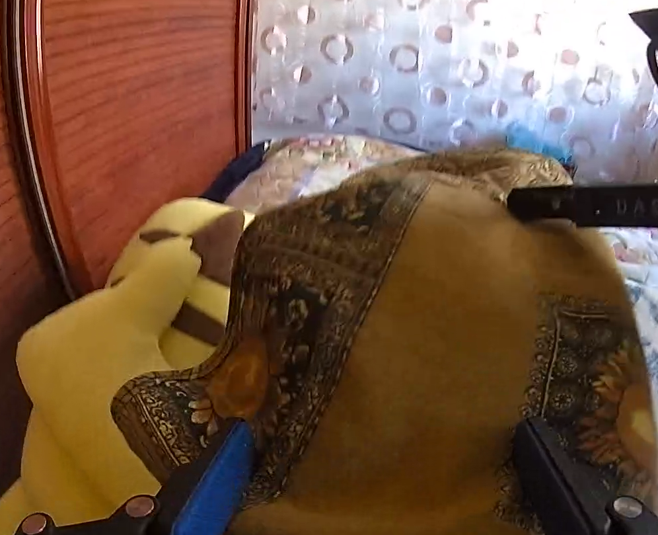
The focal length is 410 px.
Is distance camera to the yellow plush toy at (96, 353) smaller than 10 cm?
no
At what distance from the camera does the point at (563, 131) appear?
around 166.4 cm
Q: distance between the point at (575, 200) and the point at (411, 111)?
around 181.4 cm
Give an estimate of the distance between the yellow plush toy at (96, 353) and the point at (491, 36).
around 190.8 cm
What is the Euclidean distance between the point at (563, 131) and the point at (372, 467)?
around 205.0 cm
